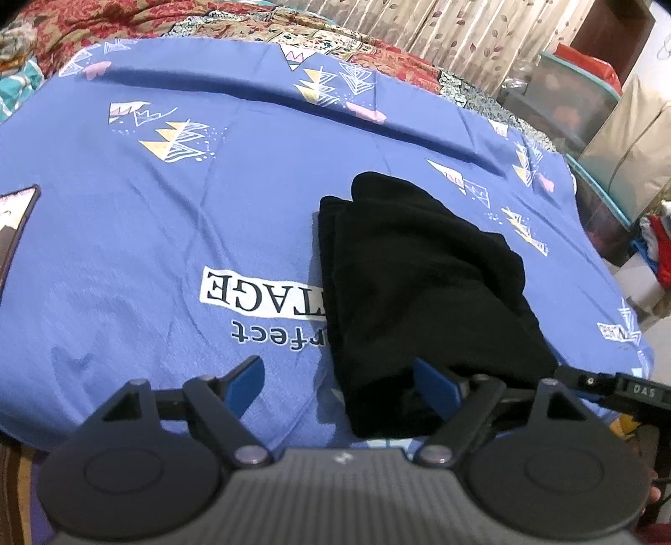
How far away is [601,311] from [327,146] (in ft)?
1.895

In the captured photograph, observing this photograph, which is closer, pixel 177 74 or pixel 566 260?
pixel 177 74

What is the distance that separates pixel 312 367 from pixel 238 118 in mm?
410

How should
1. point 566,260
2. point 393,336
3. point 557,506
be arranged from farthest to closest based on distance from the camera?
1. point 566,260
2. point 393,336
3. point 557,506

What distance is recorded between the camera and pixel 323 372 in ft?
0.692

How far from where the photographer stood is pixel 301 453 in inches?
2.33

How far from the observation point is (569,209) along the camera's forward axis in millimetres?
737

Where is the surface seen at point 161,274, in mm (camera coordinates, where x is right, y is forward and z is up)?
(-139, 207, 9)

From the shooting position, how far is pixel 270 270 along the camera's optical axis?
0.252 m

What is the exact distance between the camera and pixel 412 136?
58.2cm

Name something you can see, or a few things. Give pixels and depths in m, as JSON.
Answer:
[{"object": "black pants", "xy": [424, 285], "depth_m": 0.219}]

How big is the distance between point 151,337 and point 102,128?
0.351m

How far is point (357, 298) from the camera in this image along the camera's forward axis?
0.206 metres

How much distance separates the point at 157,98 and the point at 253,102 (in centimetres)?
18.3

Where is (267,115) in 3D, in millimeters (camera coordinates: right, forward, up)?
(-131, 460, 290)

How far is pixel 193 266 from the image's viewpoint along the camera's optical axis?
22.5 cm

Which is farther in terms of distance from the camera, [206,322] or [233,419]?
[206,322]

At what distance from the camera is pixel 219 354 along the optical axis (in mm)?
188
